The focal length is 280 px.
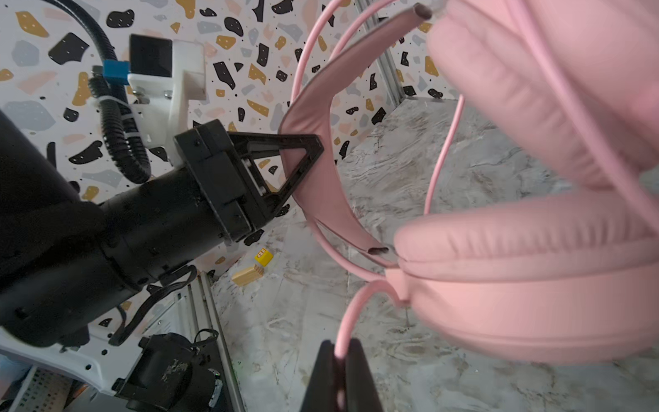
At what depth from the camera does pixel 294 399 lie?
0.405 metres

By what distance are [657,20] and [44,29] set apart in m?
0.738

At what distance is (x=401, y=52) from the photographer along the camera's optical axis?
2.411 ft

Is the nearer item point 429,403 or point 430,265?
point 430,265

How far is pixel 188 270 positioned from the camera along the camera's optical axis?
189 millimetres

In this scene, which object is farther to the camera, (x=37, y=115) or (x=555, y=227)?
(x=37, y=115)

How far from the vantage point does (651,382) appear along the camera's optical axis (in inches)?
9.72

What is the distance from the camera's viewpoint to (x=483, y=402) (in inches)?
11.73

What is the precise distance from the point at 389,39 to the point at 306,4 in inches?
22.76

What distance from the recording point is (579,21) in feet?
0.234

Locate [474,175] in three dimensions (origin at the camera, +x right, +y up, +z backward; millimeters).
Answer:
(264, 52, -495)

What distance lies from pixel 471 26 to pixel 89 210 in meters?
0.189

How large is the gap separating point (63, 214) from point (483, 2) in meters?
0.188

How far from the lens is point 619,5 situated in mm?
67

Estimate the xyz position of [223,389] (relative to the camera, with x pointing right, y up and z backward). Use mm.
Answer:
(-169, -275, -468)

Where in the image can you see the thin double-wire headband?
[329, 245]

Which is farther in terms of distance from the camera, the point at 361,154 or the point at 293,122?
the point at 361,154

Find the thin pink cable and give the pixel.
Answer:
[346,323]

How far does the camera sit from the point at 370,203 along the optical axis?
585 mm
